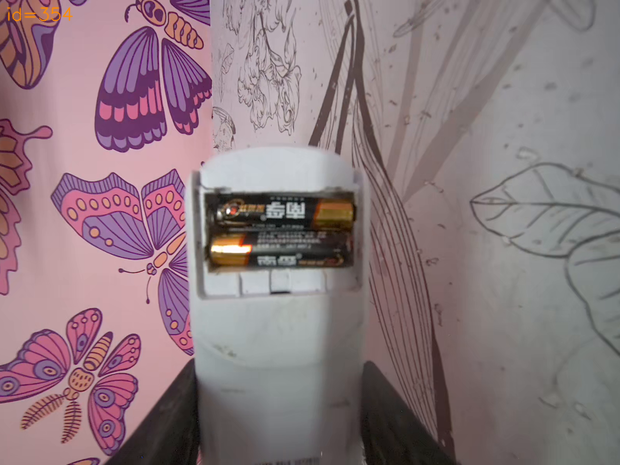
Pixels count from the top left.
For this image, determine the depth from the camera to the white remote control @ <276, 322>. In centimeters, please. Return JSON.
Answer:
{"answer_cm": 7.9}
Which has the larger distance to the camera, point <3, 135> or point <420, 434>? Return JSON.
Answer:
{"answer": "point <3, 135>"}
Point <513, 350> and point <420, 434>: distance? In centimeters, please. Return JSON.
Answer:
{"answer_cm": 6.8}
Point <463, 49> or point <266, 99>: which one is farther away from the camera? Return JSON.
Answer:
{"answer": "point <266, 99>"}
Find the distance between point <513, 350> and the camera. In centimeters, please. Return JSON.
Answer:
{"answer_cm": 11.0}
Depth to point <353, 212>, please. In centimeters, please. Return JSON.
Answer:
{"answer_cm": 8.4}
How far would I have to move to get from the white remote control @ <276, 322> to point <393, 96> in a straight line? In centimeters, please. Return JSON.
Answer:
{"answer_cm": 12.1}
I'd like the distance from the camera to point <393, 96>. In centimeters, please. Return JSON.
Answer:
{"answer_cm": 13.9}
